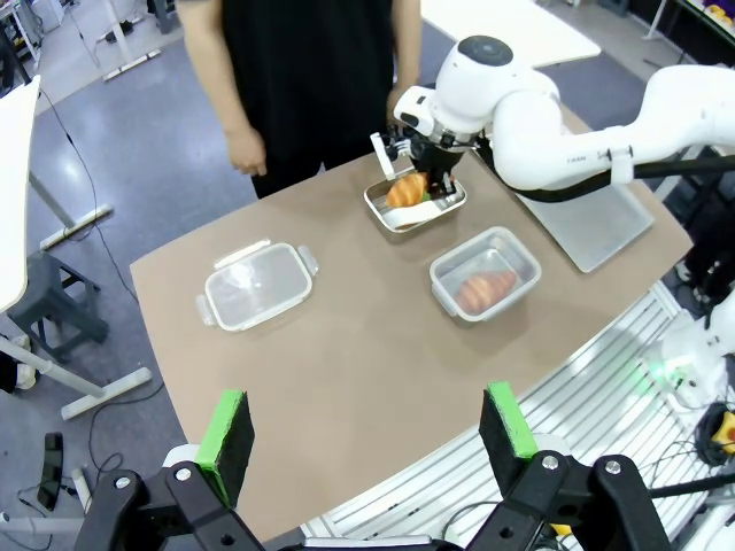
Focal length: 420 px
* **closer to viewer the point at [54, 230] vs the point at [60, 57]:** the point at [54, 230]
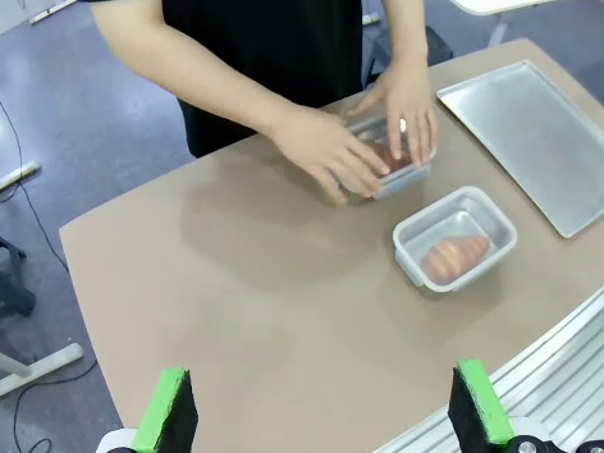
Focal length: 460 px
* **closer to viewer the point at [358, 117] vs the point at [370, 411]:** the point at [370, 411]
